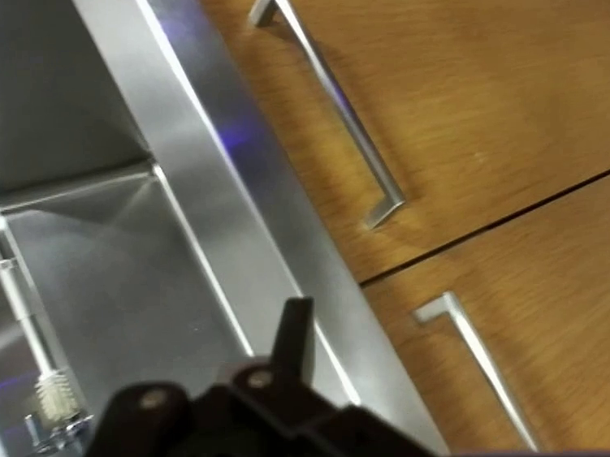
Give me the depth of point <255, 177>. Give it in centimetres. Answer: 32.2
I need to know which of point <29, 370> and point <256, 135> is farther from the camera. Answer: point <29, 370>
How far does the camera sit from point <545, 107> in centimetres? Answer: 53.7
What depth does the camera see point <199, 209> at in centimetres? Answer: 36.4
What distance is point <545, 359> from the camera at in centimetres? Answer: 38.5
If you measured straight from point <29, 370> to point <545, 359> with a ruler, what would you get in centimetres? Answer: 79.0
